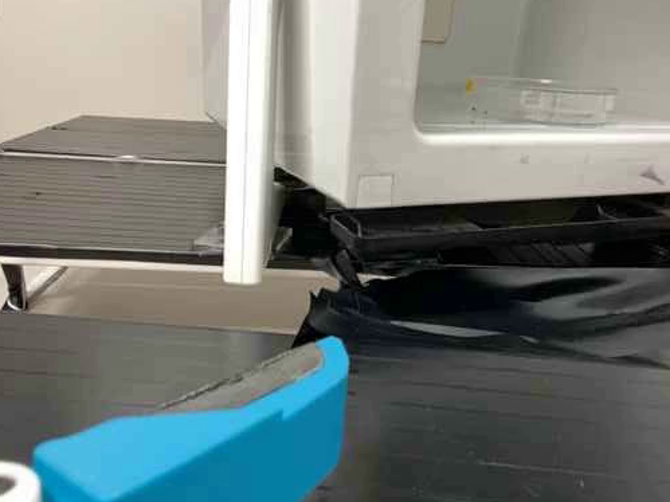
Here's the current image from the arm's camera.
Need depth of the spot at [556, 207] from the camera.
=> 353 millimetres.
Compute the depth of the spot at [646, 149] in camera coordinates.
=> 345 millimetres.
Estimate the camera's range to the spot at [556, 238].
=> 347 millimetres.
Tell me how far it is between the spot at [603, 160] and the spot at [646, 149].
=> 29 millimetres.
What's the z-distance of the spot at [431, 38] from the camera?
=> 545 millimetres.
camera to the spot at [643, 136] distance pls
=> 343 millimetres.
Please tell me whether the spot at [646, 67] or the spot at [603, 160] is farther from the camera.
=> The spot at [646, 67].
